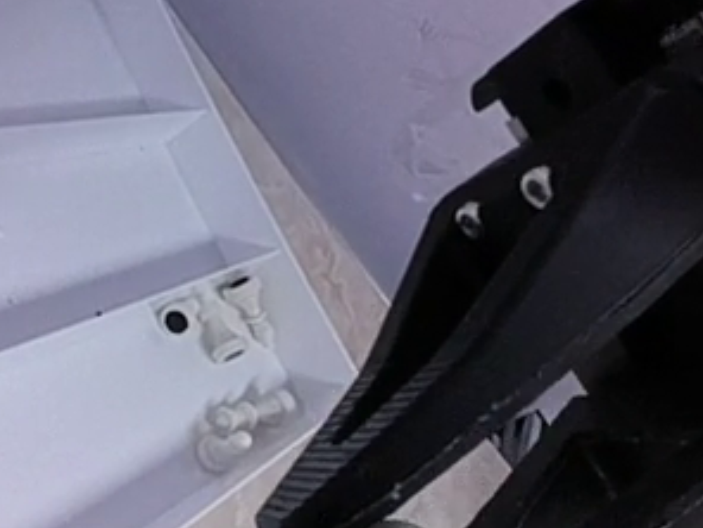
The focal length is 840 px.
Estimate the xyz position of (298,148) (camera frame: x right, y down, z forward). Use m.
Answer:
(-0.039, -0.083, 0.606)

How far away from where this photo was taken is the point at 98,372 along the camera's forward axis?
0.324m

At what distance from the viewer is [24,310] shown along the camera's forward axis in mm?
308

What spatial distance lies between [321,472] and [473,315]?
28 millimetres

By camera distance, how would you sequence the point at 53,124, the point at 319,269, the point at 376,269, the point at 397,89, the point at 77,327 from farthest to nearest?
the point at 376,269, the point at 397,89, the point at 319,269, the point at 53,124, the point at 77,327

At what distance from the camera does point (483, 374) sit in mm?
101

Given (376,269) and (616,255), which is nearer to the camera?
(616,255)

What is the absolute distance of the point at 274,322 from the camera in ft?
1.367

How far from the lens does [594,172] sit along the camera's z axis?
0.105 meters

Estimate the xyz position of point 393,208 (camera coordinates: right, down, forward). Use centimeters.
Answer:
(3.0, -4.0, 60.6)

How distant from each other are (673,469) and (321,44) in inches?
19.54

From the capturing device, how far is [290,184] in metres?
0.514

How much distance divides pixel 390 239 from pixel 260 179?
15.4cm

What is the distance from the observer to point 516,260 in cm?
10.6

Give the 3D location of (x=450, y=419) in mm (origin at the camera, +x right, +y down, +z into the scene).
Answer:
(12, 19, 101)

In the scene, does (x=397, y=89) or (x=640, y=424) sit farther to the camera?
(x=397, y=89)

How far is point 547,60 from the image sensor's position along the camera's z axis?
0.137 metres

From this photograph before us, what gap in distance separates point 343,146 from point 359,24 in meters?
0.089

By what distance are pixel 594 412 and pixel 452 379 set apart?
43 mm

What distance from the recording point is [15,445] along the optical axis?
0.277 m

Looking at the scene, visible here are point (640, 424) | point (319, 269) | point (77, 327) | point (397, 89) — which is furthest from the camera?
point (397, 89)

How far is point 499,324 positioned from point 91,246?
0.283 m
